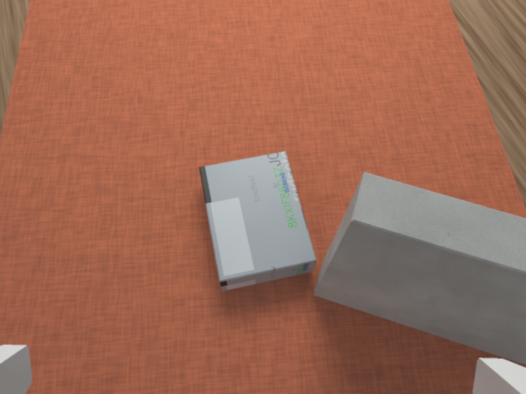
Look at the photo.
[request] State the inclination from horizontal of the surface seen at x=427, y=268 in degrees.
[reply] 90°
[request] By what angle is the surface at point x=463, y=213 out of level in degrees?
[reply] 0°
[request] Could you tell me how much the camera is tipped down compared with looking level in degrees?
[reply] 65°
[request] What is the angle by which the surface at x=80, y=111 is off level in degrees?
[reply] 0°
